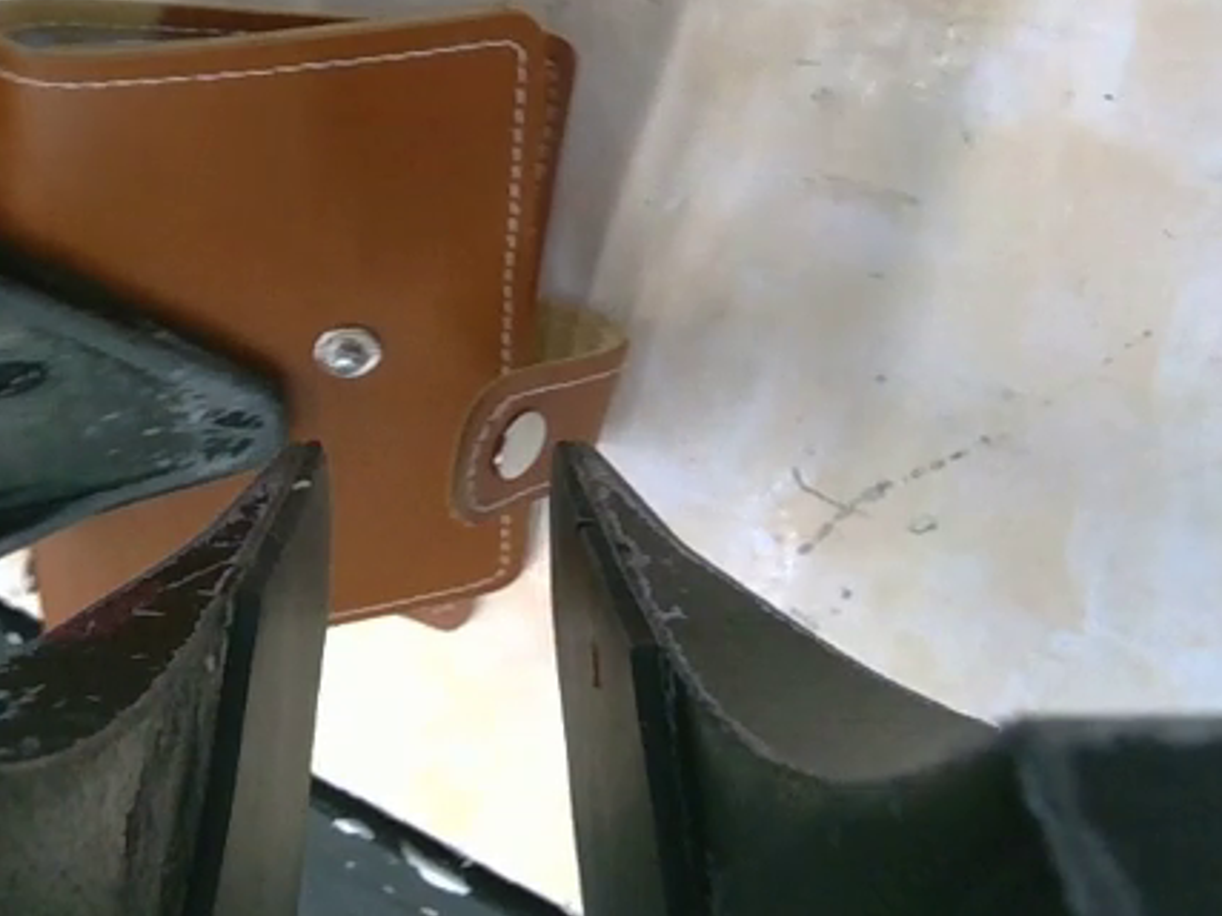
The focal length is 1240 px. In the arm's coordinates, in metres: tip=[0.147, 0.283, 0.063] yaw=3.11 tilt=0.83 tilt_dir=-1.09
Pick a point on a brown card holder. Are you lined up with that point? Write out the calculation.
Brown card holder: at (281, 170)
Going straight down, the gripper lands at: (564, 397)
Gap right in the image ≈ -0.021 m
Gap up in the image ≈ 0.034 m
Image right, in the arm's axes = (cos(yaw), sin(yaw)) = (cos(3.11), sin(3.11)) = (-1.000, 0.032)
Image up, in the arm's axes = (-sin(yaw), cos(yaw)) = (-0.032, -1.000)
Move = gap right * image right + gap up * image up = -0.021 * (-1.000, 0.032) + 0.034 * (-0.032, -1.000) = (0.020, -0.035) m
New position = tip + move = (0.147, 0.283) + (0.020, -0.035) = (0.167, 0.248) m
Length of the move = sqrt(0.020^2 + (-0.035)^2) = 0.040 m
Lined up (within 0.02 m)? 0.040 >= 0.02, so no
